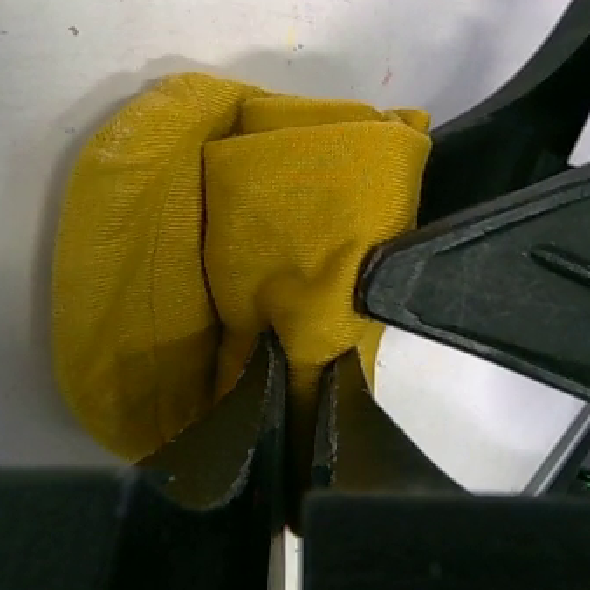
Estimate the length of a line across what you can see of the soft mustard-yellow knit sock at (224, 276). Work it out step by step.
Real size ≈ 5.4 cm
Edge pixels: (56, 247), (352, 299)
Size in the image = √((352 - 56)² + (299 - 247)²) = 301 px
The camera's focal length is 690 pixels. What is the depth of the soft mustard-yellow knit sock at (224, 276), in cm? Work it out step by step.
Depth = focal length · real size / size in the image = 690 · 5.4 / 301 = 12.4 cm
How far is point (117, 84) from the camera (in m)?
0.128
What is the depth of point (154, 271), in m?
0.133
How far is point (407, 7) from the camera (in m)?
0.207
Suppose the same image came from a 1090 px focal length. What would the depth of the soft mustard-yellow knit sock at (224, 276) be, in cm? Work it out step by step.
Depth = focal length · real size / size in the image = 1090 · 5.4 / 301 = 19.6 cm
